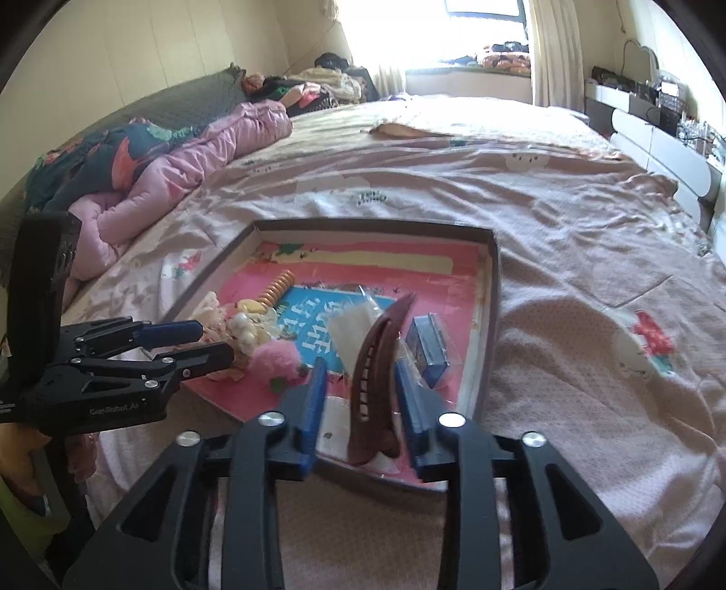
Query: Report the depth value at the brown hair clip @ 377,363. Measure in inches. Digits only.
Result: 4.7
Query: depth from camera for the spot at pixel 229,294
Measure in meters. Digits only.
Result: 0.303
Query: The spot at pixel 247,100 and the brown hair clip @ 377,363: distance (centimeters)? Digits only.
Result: 235.0
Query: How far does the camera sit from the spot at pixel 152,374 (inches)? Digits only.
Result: 4.4
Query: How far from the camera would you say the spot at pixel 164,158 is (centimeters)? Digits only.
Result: 66.5
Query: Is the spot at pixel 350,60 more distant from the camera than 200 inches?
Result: no
